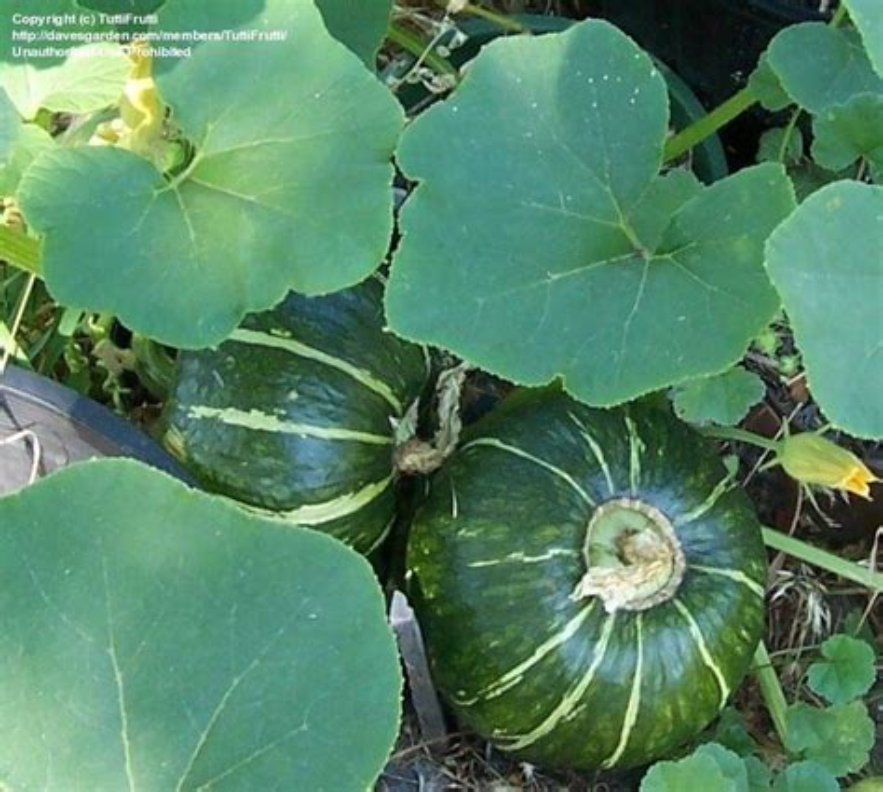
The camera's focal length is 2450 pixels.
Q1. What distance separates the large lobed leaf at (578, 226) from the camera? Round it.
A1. Approx. 101 cm

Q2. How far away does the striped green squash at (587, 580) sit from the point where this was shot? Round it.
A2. Approx. 104 cm

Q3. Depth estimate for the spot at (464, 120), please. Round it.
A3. Approx. 101 cm

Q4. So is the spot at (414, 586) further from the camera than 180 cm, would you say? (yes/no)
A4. No

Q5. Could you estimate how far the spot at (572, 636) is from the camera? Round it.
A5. Approx. 105 cm

